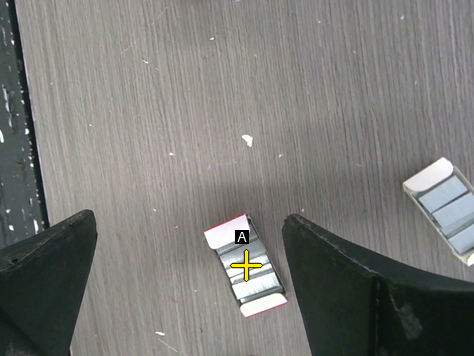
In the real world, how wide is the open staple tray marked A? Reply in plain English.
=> A grasp on the open staple tray marked A requires a jaw opening of about 1.4 inches.
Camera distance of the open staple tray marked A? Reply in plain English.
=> Along the camera's viewing axis, the open staple tray marked A is 9.7 inches out.
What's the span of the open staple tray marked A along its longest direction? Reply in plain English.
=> The maximum extent of the open staple tray marked A is roughly 2.9 inches.
